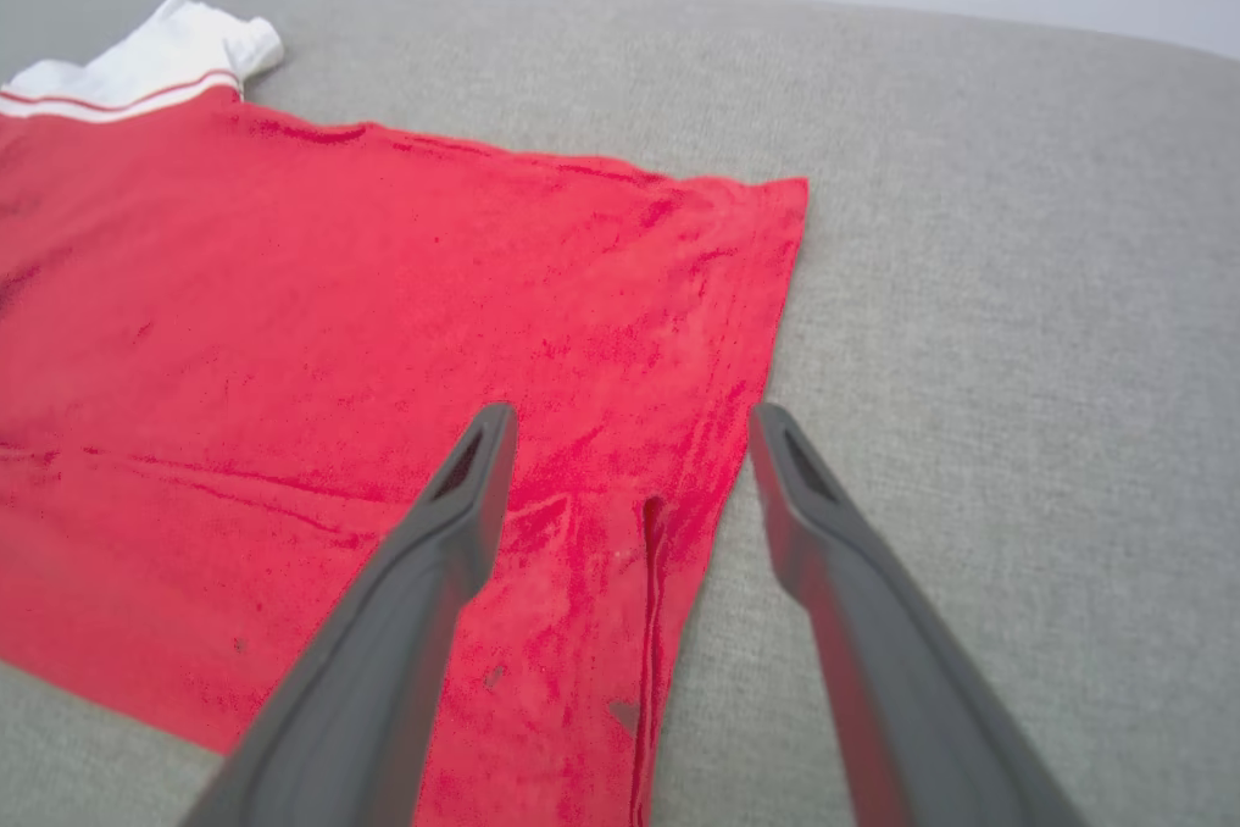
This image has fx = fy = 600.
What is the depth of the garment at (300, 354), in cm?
23.3
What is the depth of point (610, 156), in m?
0.258
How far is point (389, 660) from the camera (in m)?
0.065
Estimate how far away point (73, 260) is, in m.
0.251
